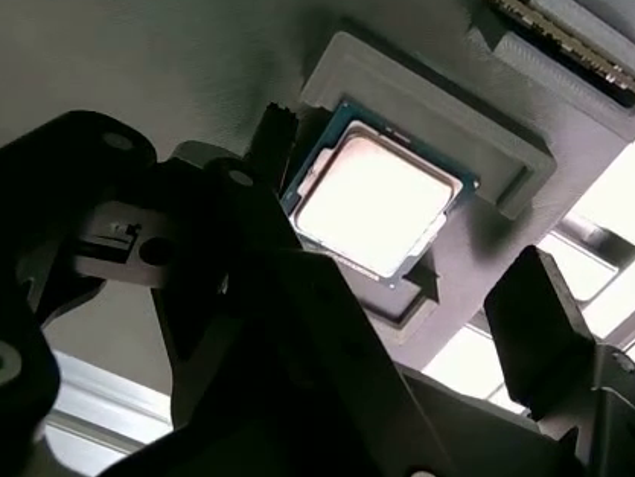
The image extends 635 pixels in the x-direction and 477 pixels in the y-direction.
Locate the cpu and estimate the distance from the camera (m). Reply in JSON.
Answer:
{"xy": [376, 203], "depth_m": 0.140}

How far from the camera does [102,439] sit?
232 mm

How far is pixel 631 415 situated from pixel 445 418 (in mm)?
36

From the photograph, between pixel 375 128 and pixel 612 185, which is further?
pixel 612 185

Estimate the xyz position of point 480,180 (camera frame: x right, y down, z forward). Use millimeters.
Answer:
(38, -14, 139)

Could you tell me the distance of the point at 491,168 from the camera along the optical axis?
13.6 cm

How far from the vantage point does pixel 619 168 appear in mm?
153

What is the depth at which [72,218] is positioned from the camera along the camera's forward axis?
0.093 metres

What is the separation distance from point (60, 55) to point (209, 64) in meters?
0.034

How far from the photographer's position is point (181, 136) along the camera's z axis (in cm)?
15.1

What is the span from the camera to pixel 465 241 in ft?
0.521

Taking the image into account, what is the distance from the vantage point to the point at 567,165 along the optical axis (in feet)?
0.474

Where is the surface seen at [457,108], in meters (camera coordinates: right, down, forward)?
(0.030, -0.028, 0.128)

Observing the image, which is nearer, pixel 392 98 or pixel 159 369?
pixel 392 98

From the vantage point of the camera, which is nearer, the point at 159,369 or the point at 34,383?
the point at 34,383

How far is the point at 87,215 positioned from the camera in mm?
97

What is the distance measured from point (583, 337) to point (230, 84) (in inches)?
3.78

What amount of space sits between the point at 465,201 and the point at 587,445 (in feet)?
0.242
